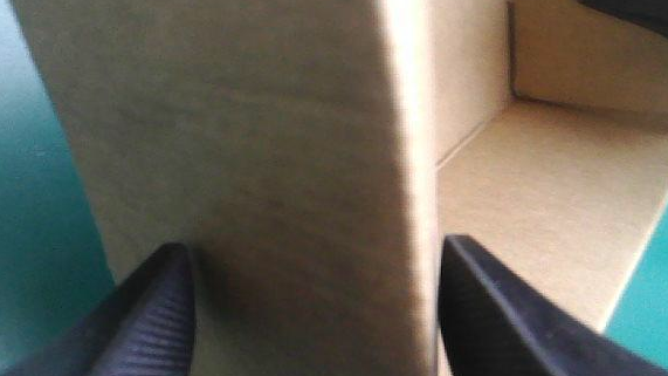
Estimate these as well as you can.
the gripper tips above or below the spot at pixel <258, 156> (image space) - below
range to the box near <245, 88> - 9.0 cm
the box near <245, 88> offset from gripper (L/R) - left by 1.2 cm
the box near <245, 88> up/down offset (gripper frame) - up by 4.6 cm
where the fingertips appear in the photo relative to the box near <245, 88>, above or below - below
